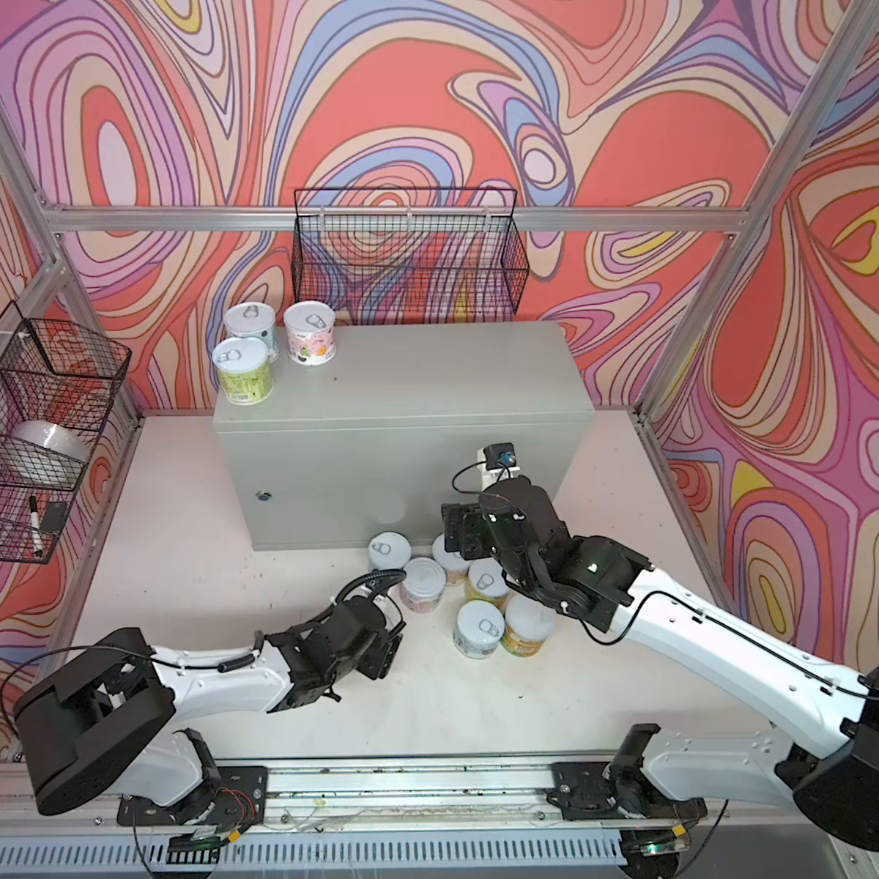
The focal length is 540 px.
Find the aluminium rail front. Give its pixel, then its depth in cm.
(346, 798), 76.2 cm
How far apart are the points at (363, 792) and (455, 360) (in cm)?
64.3
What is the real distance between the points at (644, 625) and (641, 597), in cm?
2.6
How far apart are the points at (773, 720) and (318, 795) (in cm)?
57.6
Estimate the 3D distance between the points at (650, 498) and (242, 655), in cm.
90.5
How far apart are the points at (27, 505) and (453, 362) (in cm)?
64.9
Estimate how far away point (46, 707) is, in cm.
45.1
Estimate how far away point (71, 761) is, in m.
0.423
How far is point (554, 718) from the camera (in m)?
0.826
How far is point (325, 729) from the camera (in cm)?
80.2
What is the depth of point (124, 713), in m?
0.434
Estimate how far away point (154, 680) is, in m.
0.470
